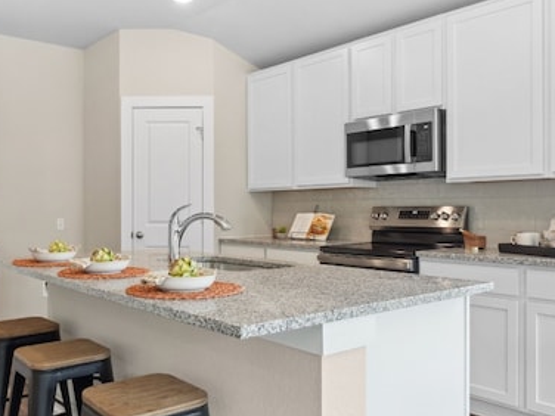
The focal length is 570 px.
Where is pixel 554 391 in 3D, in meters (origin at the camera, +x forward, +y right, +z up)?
(2.93, 1.36, -0.91)

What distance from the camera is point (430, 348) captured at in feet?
6.44

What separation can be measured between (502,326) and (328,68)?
2313mm

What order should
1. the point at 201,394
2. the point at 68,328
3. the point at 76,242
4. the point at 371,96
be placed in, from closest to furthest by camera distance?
the point at 201,394, the point at 68,328, the point at 371,96, the point at 76,242

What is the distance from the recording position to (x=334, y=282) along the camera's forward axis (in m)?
2.05

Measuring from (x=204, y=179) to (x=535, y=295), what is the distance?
2.80 metres

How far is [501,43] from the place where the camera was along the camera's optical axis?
3402 mm

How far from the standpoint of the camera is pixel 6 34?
489cm

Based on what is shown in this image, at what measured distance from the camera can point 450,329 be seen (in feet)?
6.70

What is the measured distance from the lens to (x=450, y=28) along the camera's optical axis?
3644 mm

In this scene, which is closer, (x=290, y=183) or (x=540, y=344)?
(x=540, y=344)

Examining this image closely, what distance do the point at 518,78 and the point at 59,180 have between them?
12.9 ft

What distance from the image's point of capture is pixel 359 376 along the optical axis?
1.61 meters

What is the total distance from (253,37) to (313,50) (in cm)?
52

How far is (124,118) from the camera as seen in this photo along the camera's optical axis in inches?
189

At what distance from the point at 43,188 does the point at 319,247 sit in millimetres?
2663

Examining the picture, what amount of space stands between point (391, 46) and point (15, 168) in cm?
335

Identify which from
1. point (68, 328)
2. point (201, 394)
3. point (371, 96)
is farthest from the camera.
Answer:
point (371, 96)

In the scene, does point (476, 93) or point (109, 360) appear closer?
point (109, 360)

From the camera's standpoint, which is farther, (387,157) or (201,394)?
(387,157)

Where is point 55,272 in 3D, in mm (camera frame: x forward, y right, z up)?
(2433, -965, -279)

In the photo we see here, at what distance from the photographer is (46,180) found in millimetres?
5179

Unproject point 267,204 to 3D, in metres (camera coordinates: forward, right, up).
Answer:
(5.41, -0.10, 0.03)
